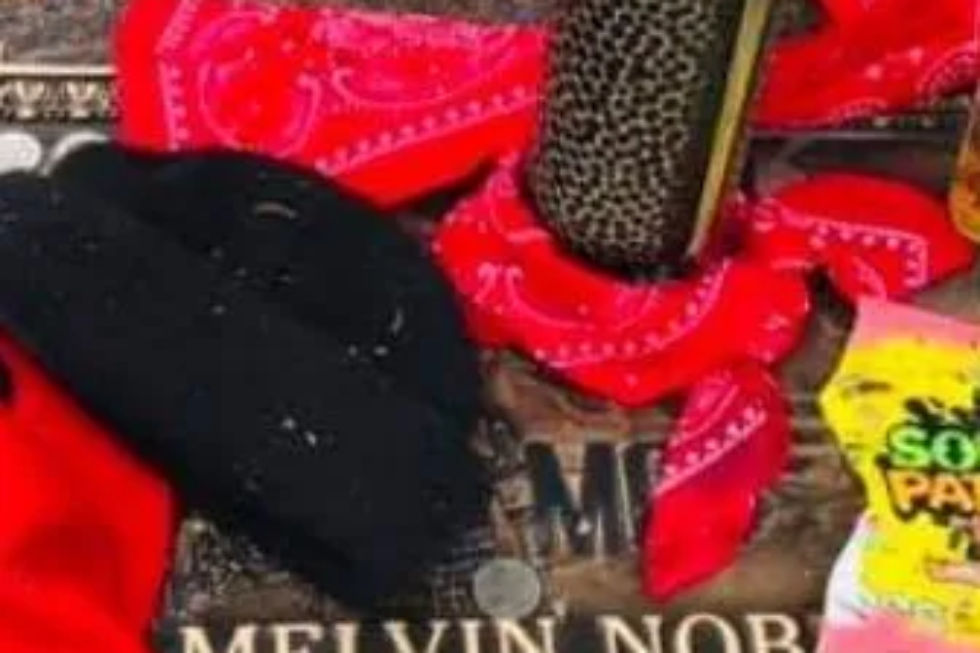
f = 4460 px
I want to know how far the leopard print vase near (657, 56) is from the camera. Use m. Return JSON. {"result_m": 1.93}
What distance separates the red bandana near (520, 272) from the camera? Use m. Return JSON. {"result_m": 2.05}
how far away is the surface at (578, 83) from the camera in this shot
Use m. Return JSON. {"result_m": 1.98}
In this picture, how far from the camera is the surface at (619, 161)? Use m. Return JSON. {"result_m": 2.00}
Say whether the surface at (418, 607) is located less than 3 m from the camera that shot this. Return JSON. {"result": true}
